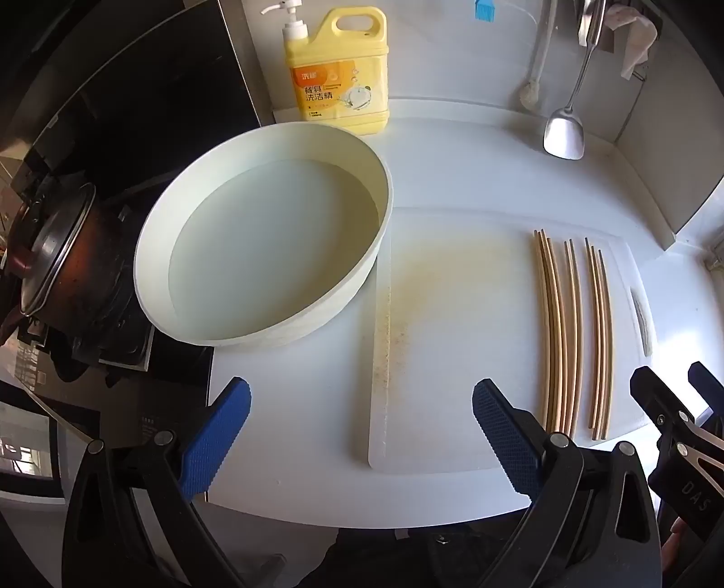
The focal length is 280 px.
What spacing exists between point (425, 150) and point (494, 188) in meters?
0.118

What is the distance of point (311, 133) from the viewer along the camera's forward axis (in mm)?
297

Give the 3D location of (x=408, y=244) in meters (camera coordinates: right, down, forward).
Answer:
(0.048, -0.062, 0.285)

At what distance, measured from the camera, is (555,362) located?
0.706ft

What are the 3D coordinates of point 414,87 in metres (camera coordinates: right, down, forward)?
(0.089, -0.368, 0.364)

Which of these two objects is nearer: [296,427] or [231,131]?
[296,427]

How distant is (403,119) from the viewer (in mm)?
408

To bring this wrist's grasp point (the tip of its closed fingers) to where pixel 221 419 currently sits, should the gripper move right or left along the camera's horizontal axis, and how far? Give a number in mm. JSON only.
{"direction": "left", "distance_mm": 48}

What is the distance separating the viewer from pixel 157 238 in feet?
0.868

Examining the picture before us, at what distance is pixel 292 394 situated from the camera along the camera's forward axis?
0.241 metres

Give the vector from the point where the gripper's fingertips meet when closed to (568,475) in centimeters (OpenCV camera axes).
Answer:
(5.4, 1.0, -8.4)

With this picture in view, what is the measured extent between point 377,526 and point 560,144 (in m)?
0.602

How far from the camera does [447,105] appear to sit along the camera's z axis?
1.249 feet

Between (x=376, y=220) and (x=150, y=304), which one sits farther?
(x=376, y=220)

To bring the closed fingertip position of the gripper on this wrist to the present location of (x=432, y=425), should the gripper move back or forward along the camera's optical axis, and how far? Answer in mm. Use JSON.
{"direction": "forward", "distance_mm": 83}

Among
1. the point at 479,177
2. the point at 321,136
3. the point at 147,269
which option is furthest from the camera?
the point at 479,177

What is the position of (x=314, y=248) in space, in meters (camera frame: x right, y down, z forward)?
(-0.049, -0.054, 0.275)

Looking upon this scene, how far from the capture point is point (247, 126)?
13.87 inches

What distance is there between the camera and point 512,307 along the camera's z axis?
24.8 cm

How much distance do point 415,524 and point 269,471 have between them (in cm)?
14.1

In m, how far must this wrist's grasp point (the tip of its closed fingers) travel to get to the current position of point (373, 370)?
0.109

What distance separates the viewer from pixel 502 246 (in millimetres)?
277

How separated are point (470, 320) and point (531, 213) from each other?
192mm

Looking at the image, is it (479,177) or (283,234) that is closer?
(283,234)

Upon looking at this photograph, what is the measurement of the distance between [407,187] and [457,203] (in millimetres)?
67

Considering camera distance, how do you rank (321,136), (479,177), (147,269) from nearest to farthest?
(147,269), (321,136), (479,177)

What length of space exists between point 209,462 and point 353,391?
17.7 cm
